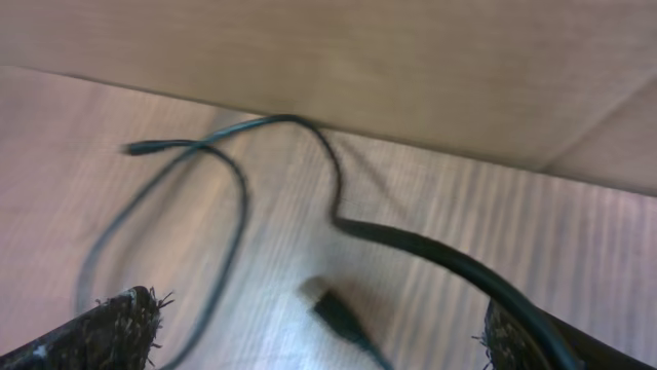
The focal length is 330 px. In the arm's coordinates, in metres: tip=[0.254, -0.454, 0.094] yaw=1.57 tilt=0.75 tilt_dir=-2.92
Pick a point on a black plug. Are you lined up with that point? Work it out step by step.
Black plug: pixel (330, 307)
Spot straight below the gripper: (362, 296)
Error right in the picture ~ -0.018 m
Error up in the picture ~ -0.006 m
Picture right, in the arm's axes = (cos(yaw), sin(yaw)) = (cos(1.57), sin(1.57)) = (0.001, 1.000)
Picture up, in the arm's axes = (-sin(yaw), cos(yaw)) = (-1.000, 0.001)
Move = error right * picture right + error up * picture up = -0.018 * (0.001, 1.000) + (-0.006) * (-1.000, 0.001) = (0.006, -0.018) m
Goal = tip + move = (0.254, -0.454) + (0.006, -0.018) = (0.260, -0.472) m
Distance to move = sqrt(0.006**2 + (-0.018)**2) = 0.019 m
Lined up (within 0.02 m)? 0.019 < 0.02, so yes
